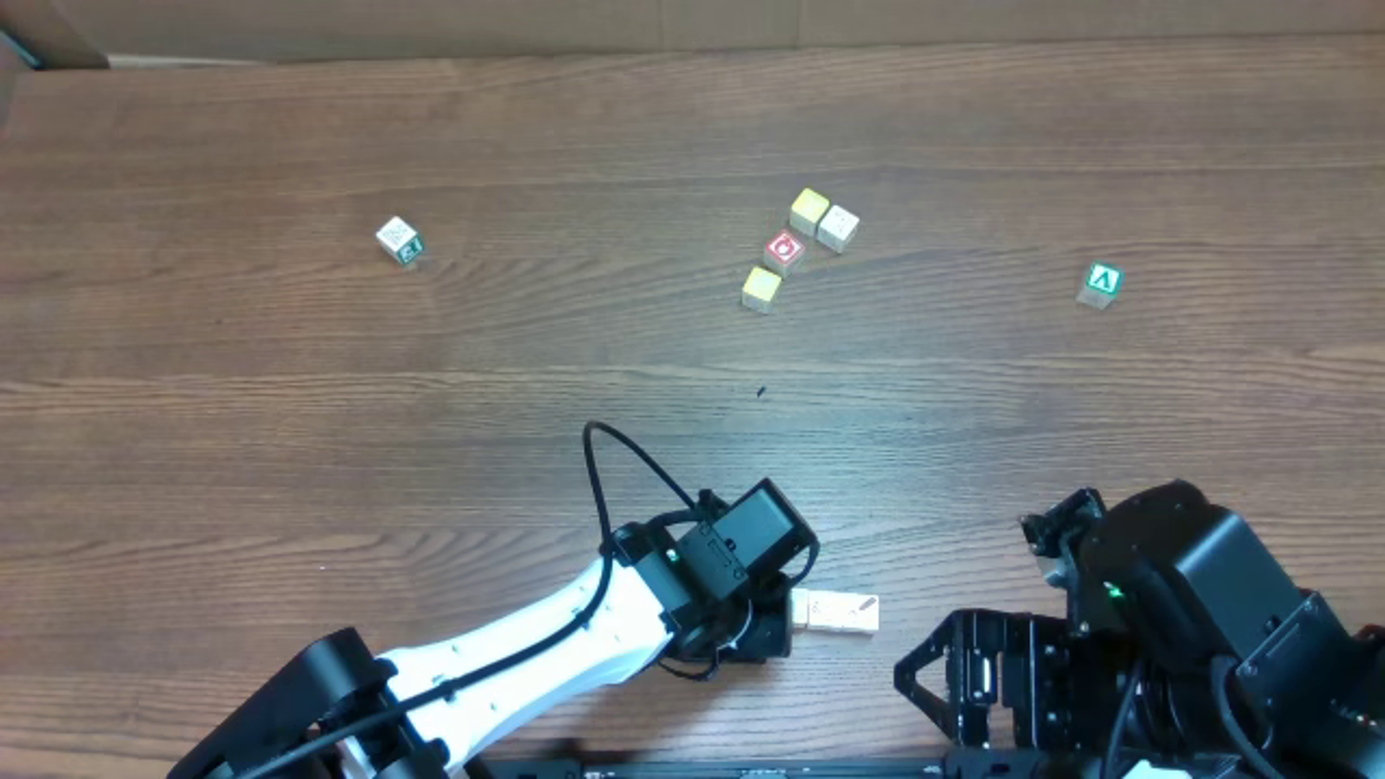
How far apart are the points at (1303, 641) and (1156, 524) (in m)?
0.07
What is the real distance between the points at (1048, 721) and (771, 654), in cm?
28.3
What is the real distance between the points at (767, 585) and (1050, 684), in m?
0.30
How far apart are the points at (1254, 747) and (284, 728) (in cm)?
40.3
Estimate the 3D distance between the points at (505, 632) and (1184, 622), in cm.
31.5
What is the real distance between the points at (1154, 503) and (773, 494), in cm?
27.2
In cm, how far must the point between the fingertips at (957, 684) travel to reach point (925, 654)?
6.8
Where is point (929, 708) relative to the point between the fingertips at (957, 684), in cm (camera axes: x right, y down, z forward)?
-3.2, -0.6, -6.3
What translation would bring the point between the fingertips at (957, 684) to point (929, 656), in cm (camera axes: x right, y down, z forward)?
-3.0, -3.2, -5.7
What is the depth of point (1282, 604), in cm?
39.4
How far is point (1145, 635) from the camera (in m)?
0.42
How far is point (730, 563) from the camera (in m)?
0.65
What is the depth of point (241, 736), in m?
0.44
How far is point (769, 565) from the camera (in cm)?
67.3
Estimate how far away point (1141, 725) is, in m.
0.46
